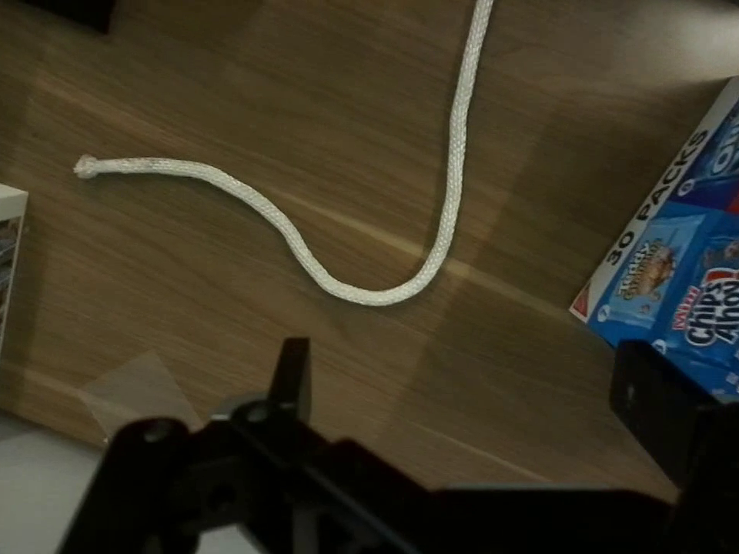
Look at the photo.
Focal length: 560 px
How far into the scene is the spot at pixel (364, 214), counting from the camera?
Looks like 20.0 inches.
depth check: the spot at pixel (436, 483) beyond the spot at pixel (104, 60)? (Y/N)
Y.
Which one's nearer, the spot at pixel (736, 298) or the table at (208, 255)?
It's the spot at pixel (736, 298).
